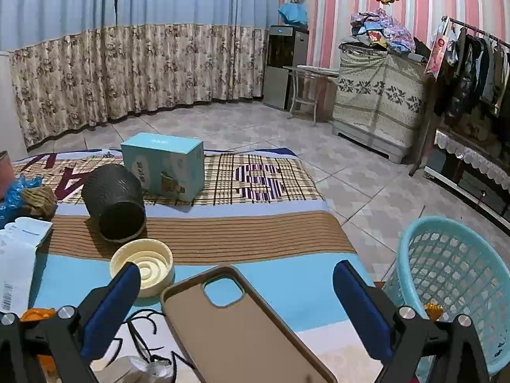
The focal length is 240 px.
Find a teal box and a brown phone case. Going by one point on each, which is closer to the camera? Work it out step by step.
Teal box: at (168, 164), depth ≈ 29.0 cm
Brown phone case: at (257, 370), depth ≈ 13.9 cm
Comparison: 13.9 < 29.0
Closer to the camera: brown phone case
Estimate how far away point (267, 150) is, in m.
0.473
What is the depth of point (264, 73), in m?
2.735
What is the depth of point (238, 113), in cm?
244.1
